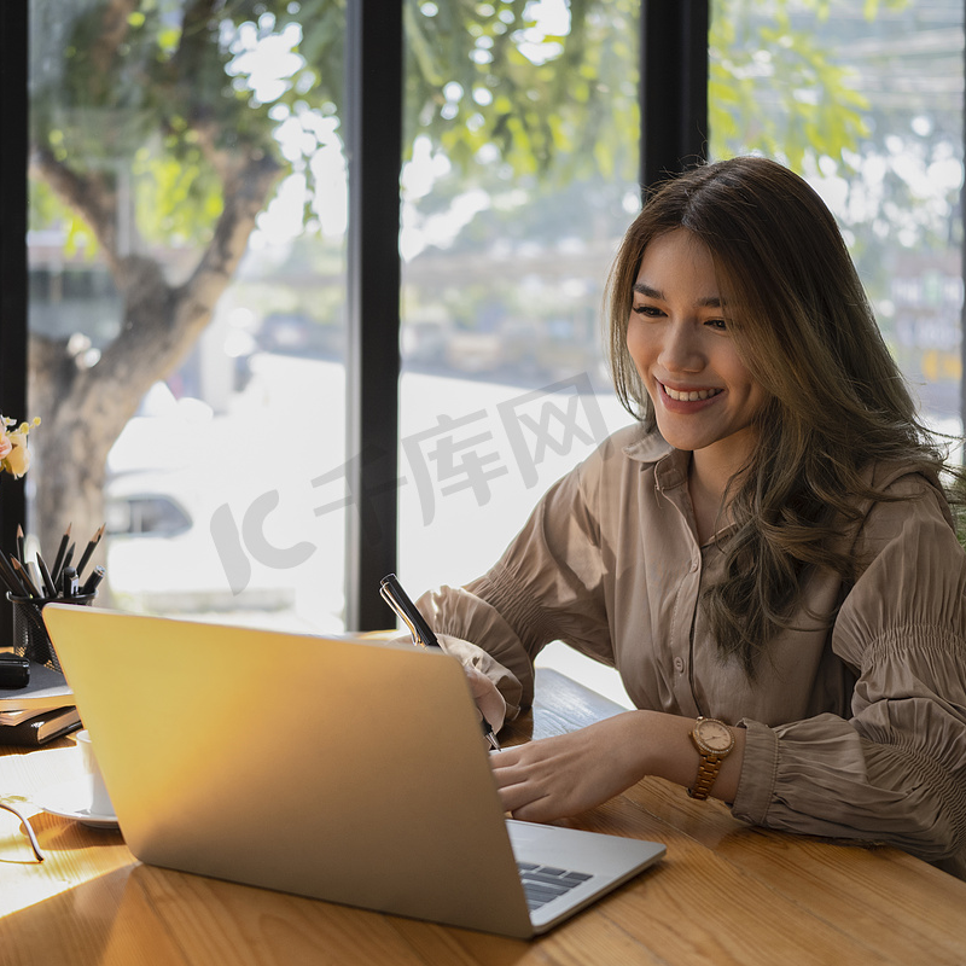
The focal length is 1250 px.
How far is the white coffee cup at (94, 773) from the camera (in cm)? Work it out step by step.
Edge pixels: (80, 730), (103, 817)
Physical size across the view ≈ 8.1 cm
Apparent size = √((103 - 80)² + (817 - 730)²) = 90 px
Depth = focal length × physical size / apparent size = 1250 × 8.1 / 90 = 112.5 cm
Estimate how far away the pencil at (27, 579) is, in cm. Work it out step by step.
Edge pixels: (10, 554), (34, 598)
Physical size across the view ≈ 6.2 cm
Apparent size = √((34 - 10)² + (598 - 554)²) = 50 px
Depth = focal length × physical size / apparent size = 1250 × 6.2 / 50 = 155.0 cm
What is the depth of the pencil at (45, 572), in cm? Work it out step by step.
Edge pixels: (36, 552), (56, 598)
Physical size across the view ≈ 6.3 cm
Apparent size = √((56 - 36)² + (598 - 552)²) = 50 px
Depth = focal length × physical size / apparent size = 1250 × 6.3 / 50 = 157.5 cm
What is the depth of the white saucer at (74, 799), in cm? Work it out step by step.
Edge pixels: (30, 801), (112, 806)
Physical size across the view ≈ 7.3 cm
Apparent size = √((112 - 30)² + (806 - 801)²) = 82 px
Depth = focal length × physical size / apparent size = 1250 × 7.3 / 82 = 111.3 cm
